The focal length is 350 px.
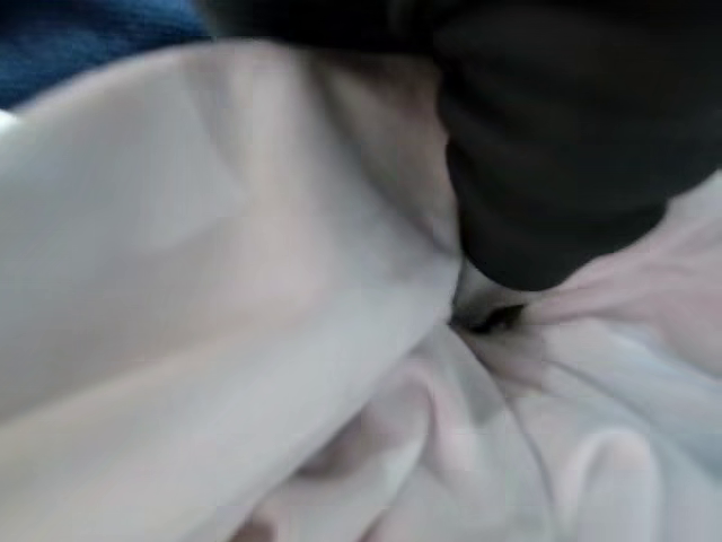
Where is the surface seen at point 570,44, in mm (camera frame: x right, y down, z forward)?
(29, -36, 51)

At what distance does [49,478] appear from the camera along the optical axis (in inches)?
2.45

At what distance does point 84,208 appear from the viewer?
0.234ft

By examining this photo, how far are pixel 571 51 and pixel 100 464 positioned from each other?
0.340 ft

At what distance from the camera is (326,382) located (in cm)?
7.6

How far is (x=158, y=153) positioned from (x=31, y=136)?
0.071 ft

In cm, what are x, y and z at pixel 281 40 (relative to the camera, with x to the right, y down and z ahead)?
(-2.1, -6.0, 8.4)

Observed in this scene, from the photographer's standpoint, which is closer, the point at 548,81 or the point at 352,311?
the point at 548,81

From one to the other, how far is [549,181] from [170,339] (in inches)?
3.29

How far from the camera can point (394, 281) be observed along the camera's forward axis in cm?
8.3

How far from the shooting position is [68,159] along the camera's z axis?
7.0cm

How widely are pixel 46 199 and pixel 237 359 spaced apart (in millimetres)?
48

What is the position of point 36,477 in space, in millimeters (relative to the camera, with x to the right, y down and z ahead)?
(-59, 33, 62)

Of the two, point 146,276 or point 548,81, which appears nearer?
point 548,81

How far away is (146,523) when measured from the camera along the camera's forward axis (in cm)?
6.4

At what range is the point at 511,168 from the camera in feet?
0.23

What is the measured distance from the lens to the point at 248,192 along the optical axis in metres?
0.08

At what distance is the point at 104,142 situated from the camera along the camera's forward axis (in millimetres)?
72

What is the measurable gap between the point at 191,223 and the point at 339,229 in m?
0.03
